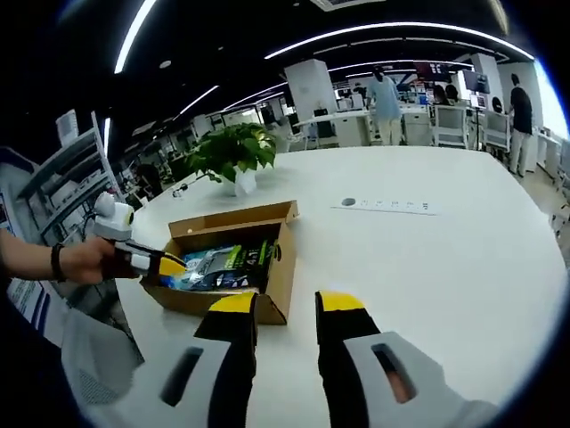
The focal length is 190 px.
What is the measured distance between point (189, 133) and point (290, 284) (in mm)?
6432

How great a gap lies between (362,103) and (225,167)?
5.01 m

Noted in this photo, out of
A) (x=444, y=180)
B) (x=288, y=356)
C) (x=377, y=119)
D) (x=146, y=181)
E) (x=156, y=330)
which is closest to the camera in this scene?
(x=288, y=356)

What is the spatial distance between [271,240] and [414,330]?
28.8 centimetres

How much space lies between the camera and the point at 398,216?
0.38 m

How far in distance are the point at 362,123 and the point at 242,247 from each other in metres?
3.22

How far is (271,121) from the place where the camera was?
5397 mm

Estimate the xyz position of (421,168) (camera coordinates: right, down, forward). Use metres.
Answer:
(0.490, -0.152, 0.536)

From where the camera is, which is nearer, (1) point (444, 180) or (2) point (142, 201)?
(1) point (444, 180)

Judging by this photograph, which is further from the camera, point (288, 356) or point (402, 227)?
point (402, 227)

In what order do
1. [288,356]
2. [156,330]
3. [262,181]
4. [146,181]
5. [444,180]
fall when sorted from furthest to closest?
[146,181] → [262,181] → [444,180] → [156,330] → [288,356]

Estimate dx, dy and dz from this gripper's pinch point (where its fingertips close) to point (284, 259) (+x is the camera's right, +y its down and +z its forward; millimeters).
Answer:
(-13, 21, 161)

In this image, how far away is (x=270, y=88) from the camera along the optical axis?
499.9cm

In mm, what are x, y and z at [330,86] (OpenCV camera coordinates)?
(1358, -3732, 4649)

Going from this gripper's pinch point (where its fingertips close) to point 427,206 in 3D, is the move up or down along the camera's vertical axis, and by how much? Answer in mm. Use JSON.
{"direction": "up", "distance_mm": 67}

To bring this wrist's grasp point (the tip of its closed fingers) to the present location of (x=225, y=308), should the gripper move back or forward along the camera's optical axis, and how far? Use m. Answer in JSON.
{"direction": "back", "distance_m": 0.046}

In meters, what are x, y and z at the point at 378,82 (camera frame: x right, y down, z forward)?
(1.218, -1.695, 1.828)

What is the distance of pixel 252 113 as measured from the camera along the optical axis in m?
5.29

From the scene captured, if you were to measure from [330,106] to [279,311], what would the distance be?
223.29 inches

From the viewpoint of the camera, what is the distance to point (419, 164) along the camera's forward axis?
56.8 cm

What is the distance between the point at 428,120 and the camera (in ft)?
6.06

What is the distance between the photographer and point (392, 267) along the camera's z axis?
0.908 feet

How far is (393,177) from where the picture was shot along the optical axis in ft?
1.77

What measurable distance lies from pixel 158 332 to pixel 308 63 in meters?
5.89

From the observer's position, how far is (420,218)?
34.7 cm

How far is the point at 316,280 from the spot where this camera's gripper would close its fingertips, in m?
0.20

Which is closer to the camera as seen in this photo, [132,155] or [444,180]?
[444,180]
